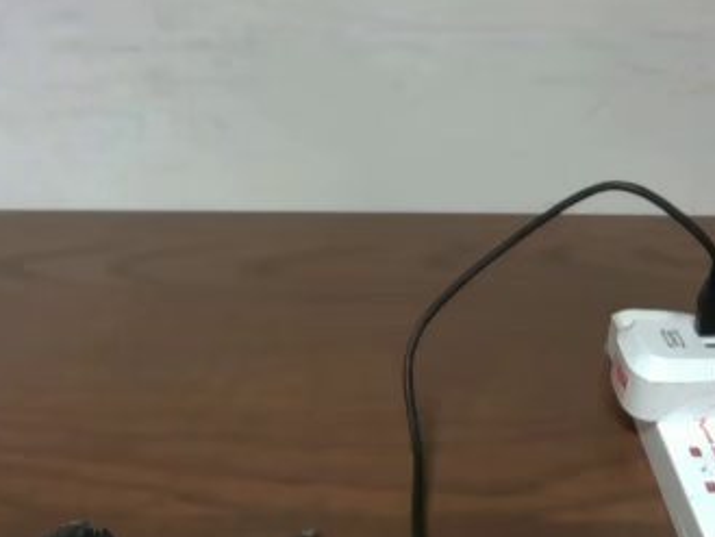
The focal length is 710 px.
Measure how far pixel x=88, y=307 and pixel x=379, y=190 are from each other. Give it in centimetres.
Around 24.9 cm
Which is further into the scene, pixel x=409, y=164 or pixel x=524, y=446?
Pixel x=409, y=164
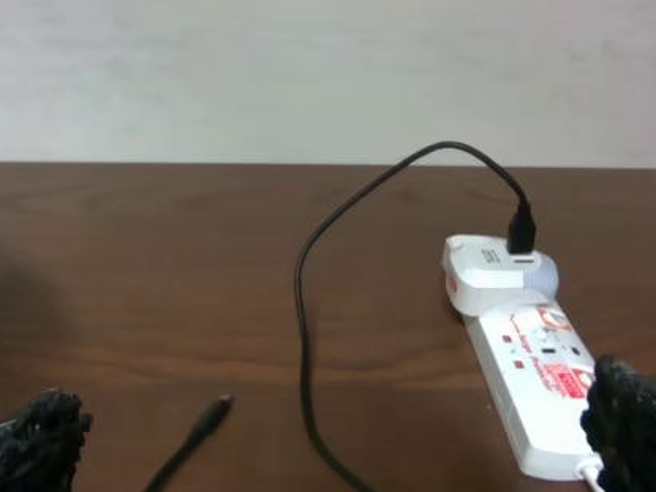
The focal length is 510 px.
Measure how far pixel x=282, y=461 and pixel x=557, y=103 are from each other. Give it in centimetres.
Around 48.4 cm
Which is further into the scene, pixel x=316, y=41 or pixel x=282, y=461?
Pixel x=316, y=41
